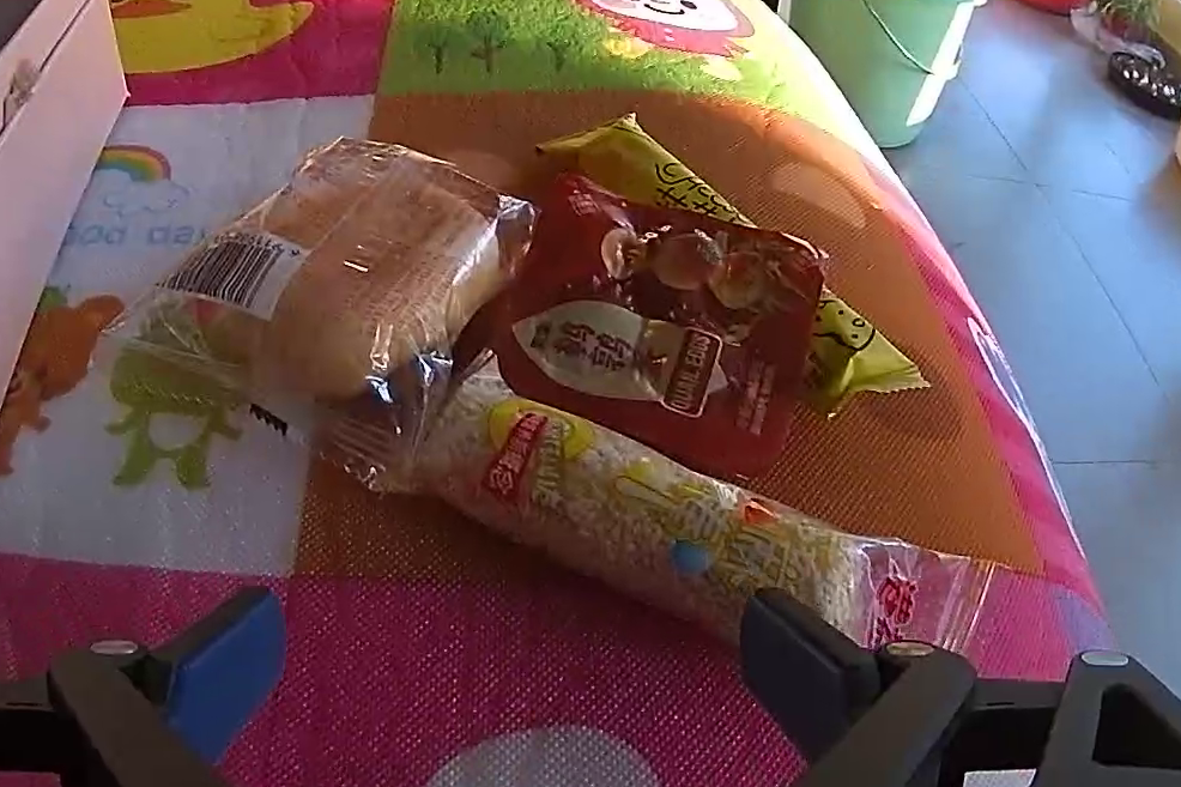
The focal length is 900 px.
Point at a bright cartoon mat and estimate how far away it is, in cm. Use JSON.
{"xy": [522, 659], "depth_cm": 17.7}
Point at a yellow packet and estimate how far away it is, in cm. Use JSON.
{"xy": [654, 168], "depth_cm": 25.5}
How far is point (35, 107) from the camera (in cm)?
23.3
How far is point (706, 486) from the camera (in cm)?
17.6
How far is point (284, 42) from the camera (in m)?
0.355
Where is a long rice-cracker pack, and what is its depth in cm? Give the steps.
Pixel: (678, 527)
Edges: (679, 617), (730, 485)
Apparent size = sqrt((730 - 679)**2 + (617 - 485)**2) = 142 px
Actual size ~ 2.8 cm
Distance from the camera = focal length * actual size / apparent size = 900 * 2.8 / 142 = 17.7 cm
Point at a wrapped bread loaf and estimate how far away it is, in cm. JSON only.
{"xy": [355, 276], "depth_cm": 19.6}
